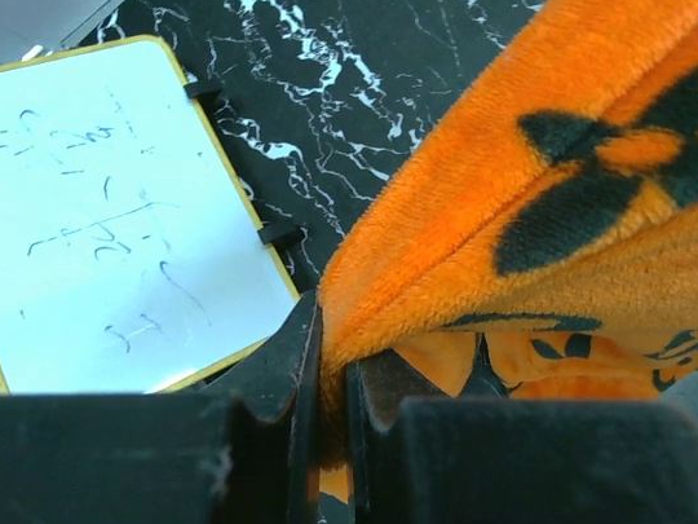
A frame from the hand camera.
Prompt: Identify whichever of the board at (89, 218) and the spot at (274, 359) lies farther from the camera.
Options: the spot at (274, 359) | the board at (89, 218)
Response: the board at (89, 218)

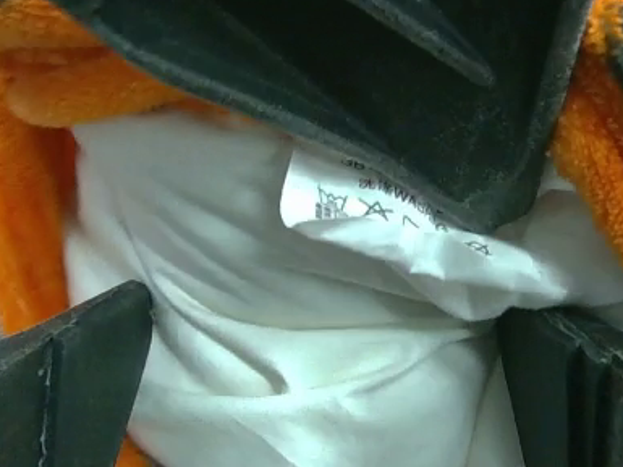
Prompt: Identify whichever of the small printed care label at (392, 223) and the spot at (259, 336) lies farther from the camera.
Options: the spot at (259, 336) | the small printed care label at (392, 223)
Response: the spot at (259, 336)

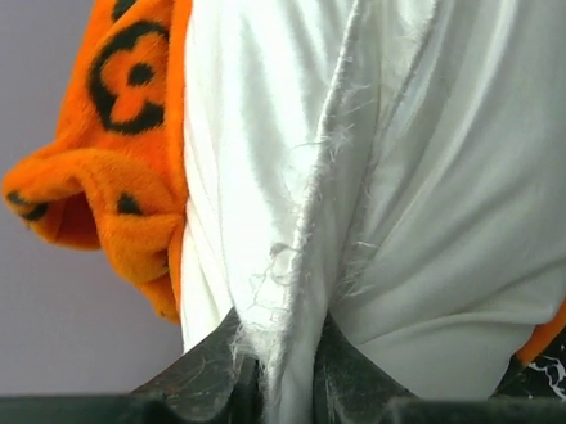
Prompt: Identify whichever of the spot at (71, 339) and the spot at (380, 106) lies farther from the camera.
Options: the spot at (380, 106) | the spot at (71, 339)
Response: the spot at (71, 339)

